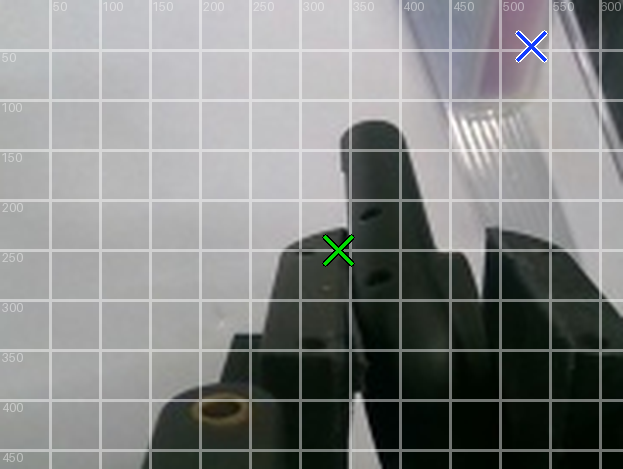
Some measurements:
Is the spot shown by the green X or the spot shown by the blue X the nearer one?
The spot shown by the green X
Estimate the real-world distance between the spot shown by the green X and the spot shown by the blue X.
Roughly 0.306m
